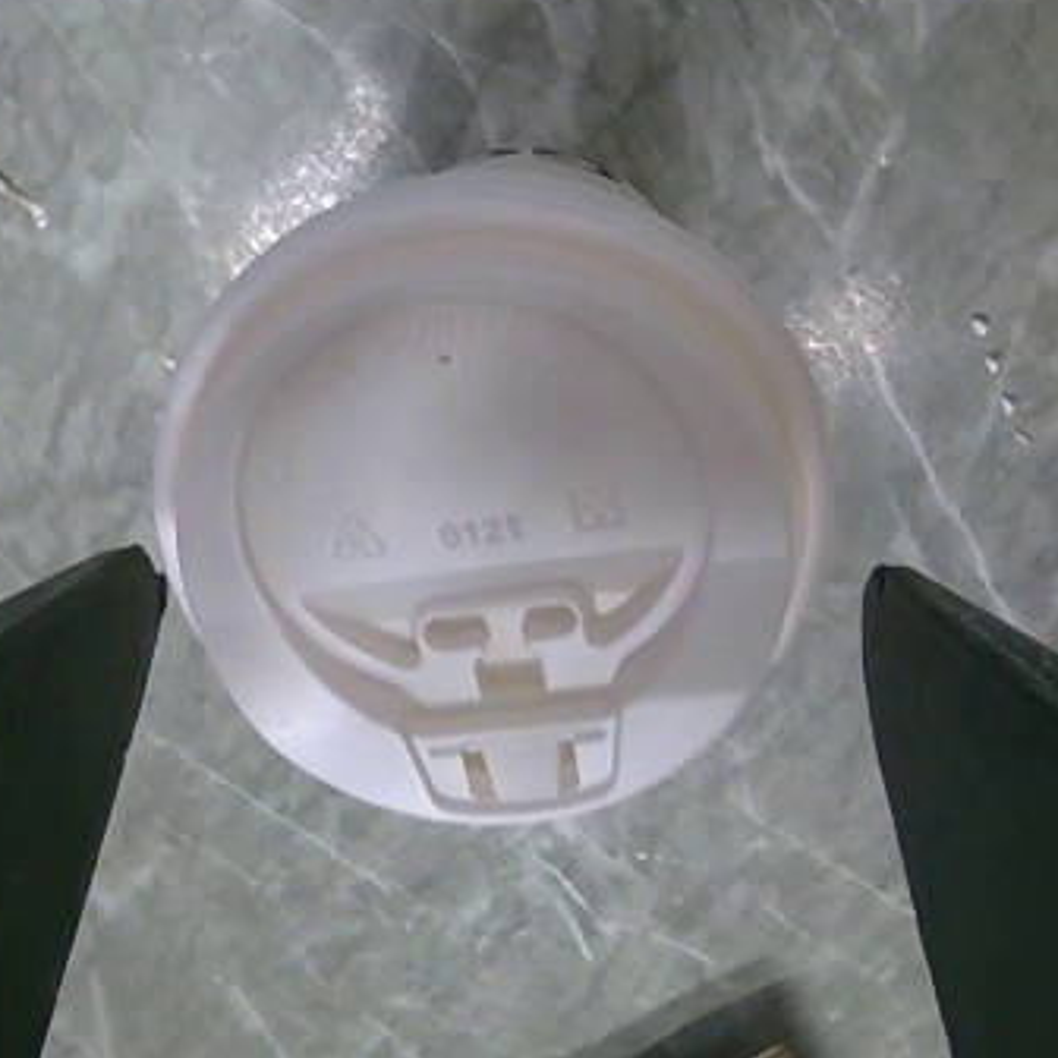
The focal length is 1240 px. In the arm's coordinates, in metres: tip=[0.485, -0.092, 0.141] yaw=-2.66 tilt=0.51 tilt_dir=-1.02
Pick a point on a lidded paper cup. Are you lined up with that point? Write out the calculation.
Lidded paper cup: at (495, 543)
Going straight down, the gripper lands at: (509, 558)
Error right in the image ≈ -0.001 m
Error up in the image ≈ 0.002 m
Image right, in the arm's axes = (cos(yaw), sin(yaw)) = (cos(-2.66), sin(-2.66)) = (-0.886, -0.463)
Image up, in the arm's axes = (-sin(yaw), cos(yaw)) = (0.463, -0.886)
Move = error right × image right + error up × image up = -0.001 × (-0.886, -0.463) + 0.002 × (0.463, -0.886) = (0.002, -0.001) m
New position = tip + move = (0.485, -0.092) + (0.002, -0.001) = (0.487, -0.093) m
Distance to move = √(0.002² + (-0.001)²) = 0.002 m
Lined up (within 0.02 m)? 0.002 < 0.02, so yes
